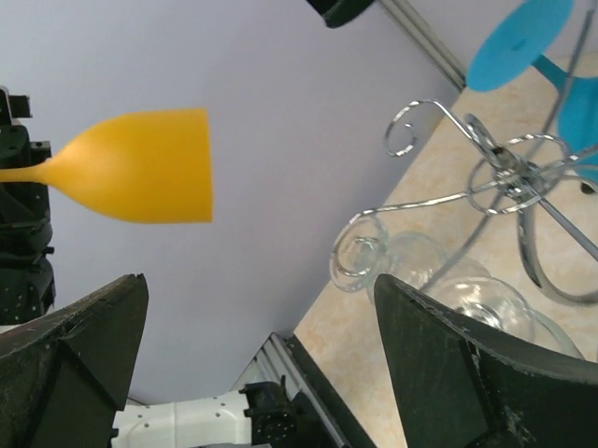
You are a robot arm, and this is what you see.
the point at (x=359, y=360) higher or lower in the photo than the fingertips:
lower
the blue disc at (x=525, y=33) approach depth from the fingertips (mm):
183
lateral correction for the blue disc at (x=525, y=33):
right
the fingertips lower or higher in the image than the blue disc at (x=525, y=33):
lower
